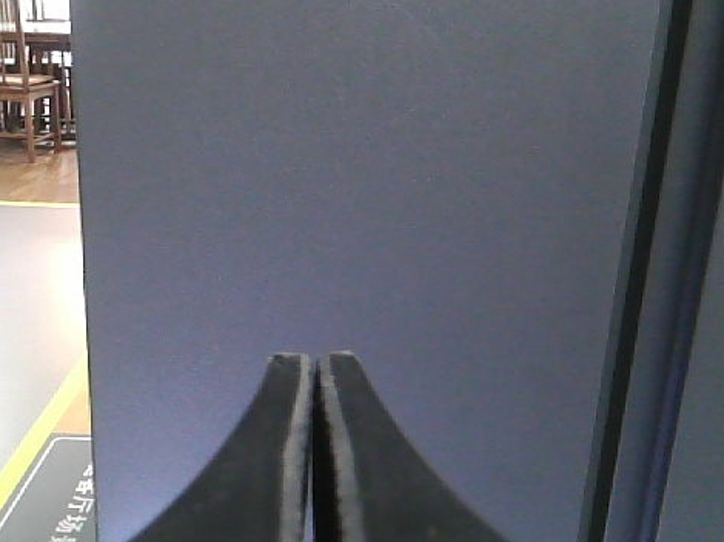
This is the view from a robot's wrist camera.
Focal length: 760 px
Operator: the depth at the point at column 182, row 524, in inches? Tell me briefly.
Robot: Close to 2.9 in.
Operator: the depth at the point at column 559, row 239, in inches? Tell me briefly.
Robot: Close to 20.8 in.
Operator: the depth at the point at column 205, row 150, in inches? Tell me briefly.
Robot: Close to 19.1 in.
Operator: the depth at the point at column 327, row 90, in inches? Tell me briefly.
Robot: Close to 18.9 in.
